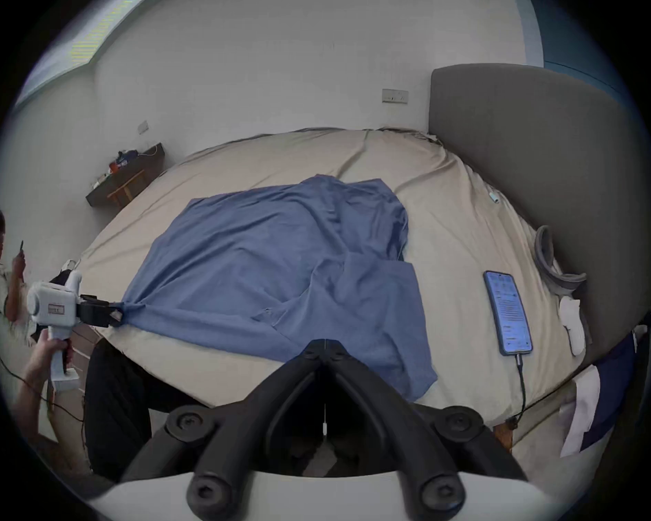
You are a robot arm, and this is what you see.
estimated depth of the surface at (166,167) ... 54.2 inches
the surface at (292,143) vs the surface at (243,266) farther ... The surface at (292,143)
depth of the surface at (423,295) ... 11.0 inches
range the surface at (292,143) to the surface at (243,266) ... 35.5 inches
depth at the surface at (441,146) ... 33.6 inches
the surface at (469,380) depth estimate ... 7.1 inches
